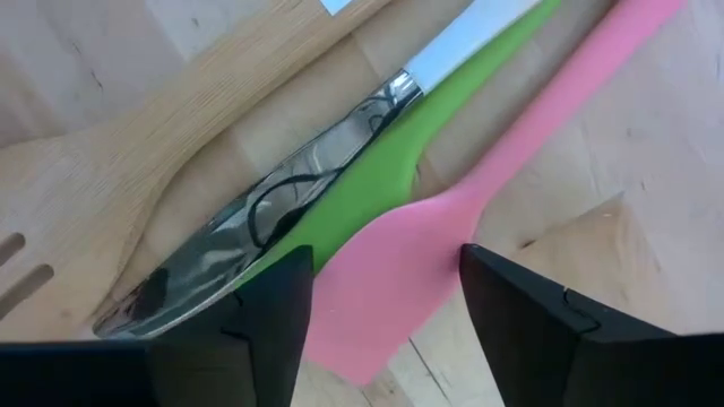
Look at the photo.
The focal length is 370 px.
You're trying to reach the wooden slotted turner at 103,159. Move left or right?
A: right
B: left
B
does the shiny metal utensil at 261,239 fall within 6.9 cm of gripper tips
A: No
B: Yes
B
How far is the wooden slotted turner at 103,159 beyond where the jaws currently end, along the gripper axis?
0.6 cm
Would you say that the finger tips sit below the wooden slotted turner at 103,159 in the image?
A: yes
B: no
A
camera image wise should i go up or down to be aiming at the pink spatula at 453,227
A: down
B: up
B
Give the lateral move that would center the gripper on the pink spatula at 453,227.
Right: 1.5 cm
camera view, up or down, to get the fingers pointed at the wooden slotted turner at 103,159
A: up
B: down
A
